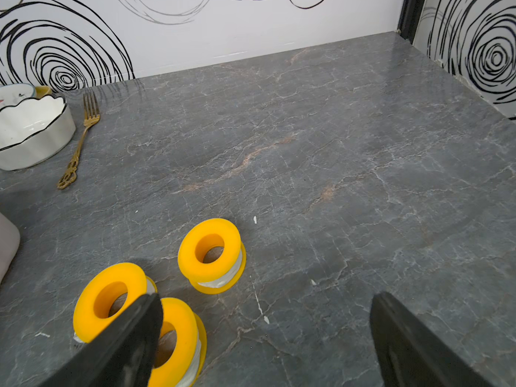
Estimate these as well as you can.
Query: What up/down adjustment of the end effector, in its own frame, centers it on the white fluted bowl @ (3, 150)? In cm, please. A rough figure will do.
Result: 5 down
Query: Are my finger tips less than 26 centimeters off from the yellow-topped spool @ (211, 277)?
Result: yes
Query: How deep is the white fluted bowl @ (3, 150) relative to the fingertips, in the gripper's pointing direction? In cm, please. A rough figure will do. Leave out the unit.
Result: 24
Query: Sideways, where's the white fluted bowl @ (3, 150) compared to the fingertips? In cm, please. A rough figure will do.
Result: 36 left
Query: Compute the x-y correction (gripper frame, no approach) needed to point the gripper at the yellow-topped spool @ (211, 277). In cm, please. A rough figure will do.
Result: 5 left, then 8 down
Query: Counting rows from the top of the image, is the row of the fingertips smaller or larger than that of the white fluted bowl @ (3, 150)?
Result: larger
